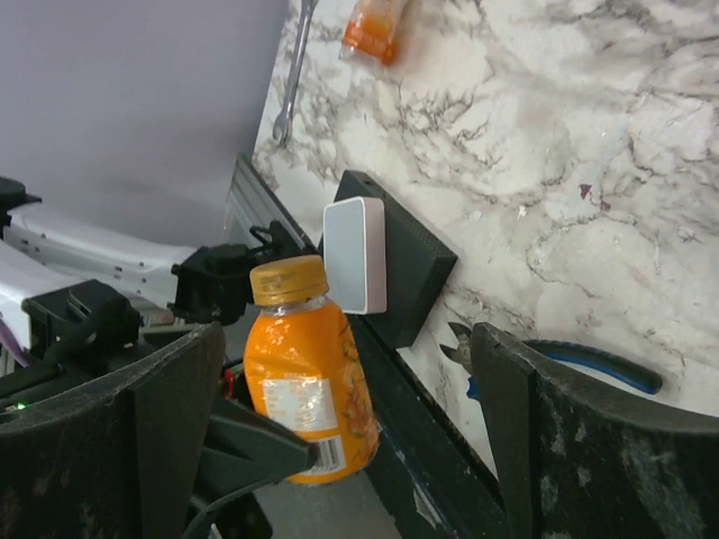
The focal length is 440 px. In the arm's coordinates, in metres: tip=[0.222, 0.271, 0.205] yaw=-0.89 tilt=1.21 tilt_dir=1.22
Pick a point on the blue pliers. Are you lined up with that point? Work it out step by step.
Blue pliers: pixel (630, 373)
Where the gripper would land, going straight down: (612, 314)
Gap right in the picture ≈ 0.014 m
Gap up in the picture ≈ -0.032 m
Picture right, in the arm's axes = (cos(yaw), sin(yaw)) = (cos(-0.89), sin(-0.89)) = (0.629, -0.777)
Picture up, in the arm's axes = (-sin(yaw), cos(yaw)) = (0.777, 0.629)
Move = gap right × picture right + gap up × picture up = 0.014 × (0.629, -0.777) + (-0.032) × (0.777, 0.629) = (-0.016, -0.031) m
Target = tip + move = (0.222, 0.271) + (-0.016, -0.031) = (0.206, 0.240) m
Distance to move = √((-0.016)² + (-0.031)²) = 0.035 m
Lined up (within 0.02 m)? 0.035 ≥ 0.02, so no
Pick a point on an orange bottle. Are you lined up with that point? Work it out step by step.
Orange bottle: pixel (303, 370)
Where the gripper would land, going straight down: (612, 314)
Gap right in the picture ≈ -0.067 m
Gap up in the picture ≈ -0.023 m
Picture right, in the arm's axes = (cos(yaw), sin(yaw)) = (cos(-0.89), sin(-0.89)) = (0.629, -0.777)
Picture up, in the arm's axes = (-sin(yaw), cos(yaw)) = (0.777, 0.629)
Move = gap right × picture right + gap up × picture up = -0.067 × (0.629, -0.777) + (-0.023) × (0.777, 0.629) = (-0.060, 0.038) m
Target = tip + move = (0.222, 0.271) + (-0.060, 0.038) = (0.162, 0.309) m
Distance to move = √((-0.060)² + 0.038²) = 0.071 m
Lined up (within 0.02 m)? 0.071 ≥ 0.02, so no
